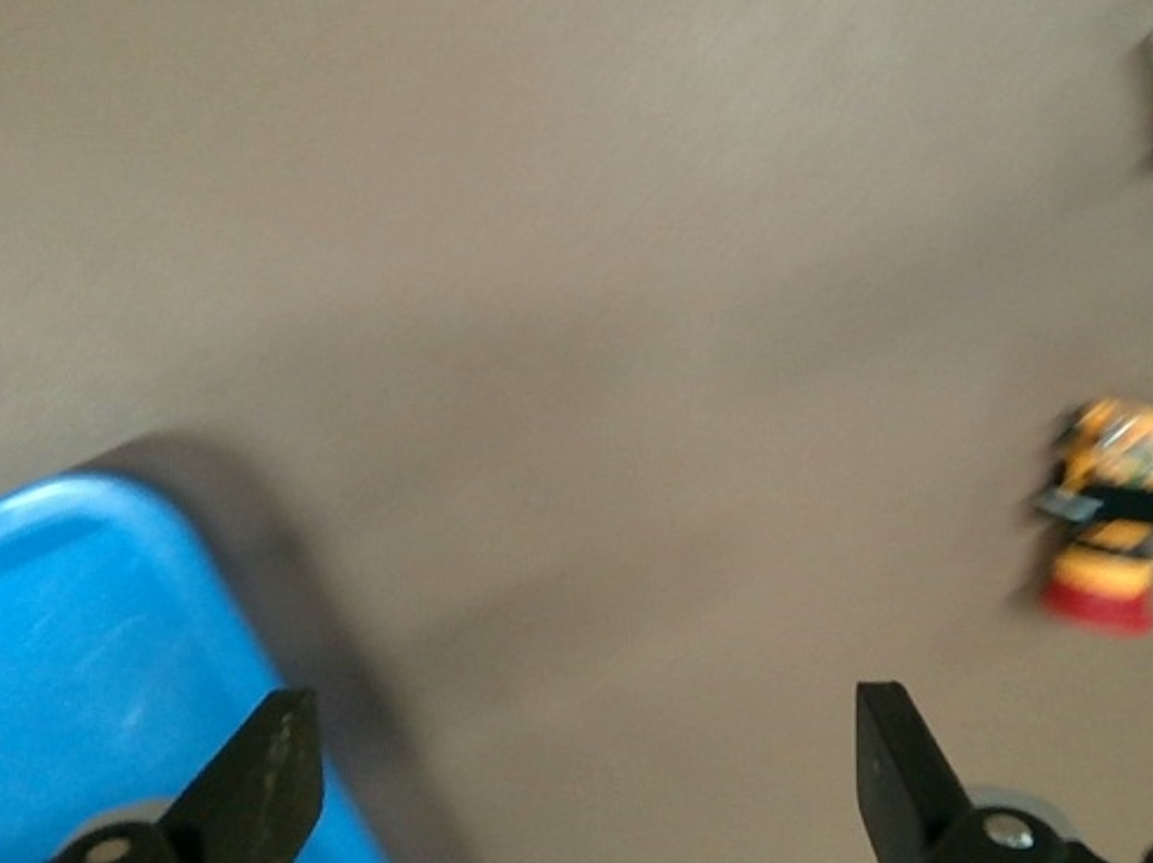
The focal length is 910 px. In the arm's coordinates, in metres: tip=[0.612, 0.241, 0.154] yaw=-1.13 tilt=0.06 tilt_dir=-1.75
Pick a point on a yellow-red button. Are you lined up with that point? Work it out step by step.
Yellow-red button: at (1114, 523)
Where the gripper would land: (589, 472)
Offset right in the picture ≈ 0.180 m
Offset up in the picture ≈ -0.017 m
Picture right, in the arm's axes = (cos(yaw), sin(yaw)) = (cos(-1.13), sin(-1.13)) = (0.427, -0.904)
Picture up, in the arm's axes = (-sin(yaw), cos(yaw)) = (0.904, 0.427)
Move = offset right * picture right + offset up * picture up = 0.180 * (0.427, -0.904) + (-0.017) * (0.904, 0.427) = (0.061, -0.170) m
Goal = tip + move = (0.612, 0.241) + (0.061, -0.170) = (0.673, 0.071) m
Distance to move = sqrt(0.061^2 + (-0.170)^2) = 0.181 m
Lined up (within 0.02 m)? 0.181 >= 0.02, so no
